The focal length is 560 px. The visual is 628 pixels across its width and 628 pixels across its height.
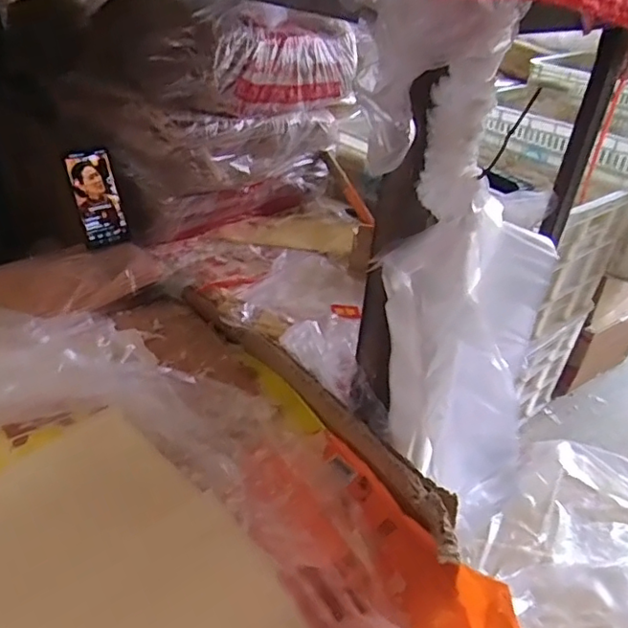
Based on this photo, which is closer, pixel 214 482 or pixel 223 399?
pixel 214 482

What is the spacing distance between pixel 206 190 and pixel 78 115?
0.256 m

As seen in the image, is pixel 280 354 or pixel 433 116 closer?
pixel 433 116

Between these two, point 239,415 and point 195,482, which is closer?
point 195,482

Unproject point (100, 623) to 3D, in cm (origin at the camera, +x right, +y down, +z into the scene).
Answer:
(-18.7, 27.2, 49.5)

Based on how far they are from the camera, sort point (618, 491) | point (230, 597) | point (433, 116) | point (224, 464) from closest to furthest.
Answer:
point (433, 116), point (230, 597), point (224, 464), point (618, 491)

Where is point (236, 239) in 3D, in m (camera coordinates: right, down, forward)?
(-0.143, -0.137, 1.042)

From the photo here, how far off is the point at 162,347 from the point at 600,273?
41.25 inches

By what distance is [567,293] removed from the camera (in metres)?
1.196

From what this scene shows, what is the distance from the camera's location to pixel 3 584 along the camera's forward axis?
20.29 inches

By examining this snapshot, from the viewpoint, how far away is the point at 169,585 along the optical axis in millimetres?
520

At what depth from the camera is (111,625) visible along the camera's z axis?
1.621 ft

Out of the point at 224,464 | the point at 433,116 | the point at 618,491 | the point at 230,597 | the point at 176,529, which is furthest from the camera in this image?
the point at 618,491

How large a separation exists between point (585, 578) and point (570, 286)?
0.601 meters

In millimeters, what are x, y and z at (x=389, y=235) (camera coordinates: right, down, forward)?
(72, -75, 543)

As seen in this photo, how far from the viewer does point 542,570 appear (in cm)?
76.0

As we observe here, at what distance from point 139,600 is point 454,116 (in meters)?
0.497

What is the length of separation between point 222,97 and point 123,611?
0.691 m

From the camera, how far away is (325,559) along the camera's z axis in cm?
55.0

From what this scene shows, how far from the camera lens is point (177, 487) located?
597 millimetres

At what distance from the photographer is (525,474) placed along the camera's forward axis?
3.080 feet

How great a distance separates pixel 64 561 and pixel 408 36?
0.541m

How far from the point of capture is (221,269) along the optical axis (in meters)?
0.927
